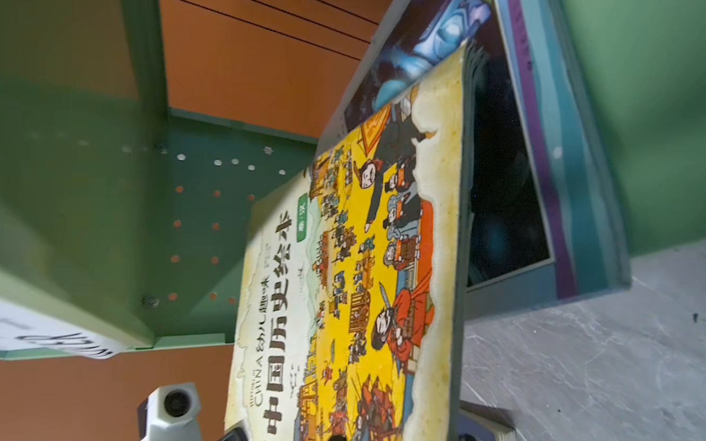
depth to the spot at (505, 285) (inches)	5.1
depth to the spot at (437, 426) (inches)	3.7
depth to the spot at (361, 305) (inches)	6.0
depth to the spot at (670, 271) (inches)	7.2
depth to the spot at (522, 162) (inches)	5.0
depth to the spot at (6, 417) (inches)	23.7
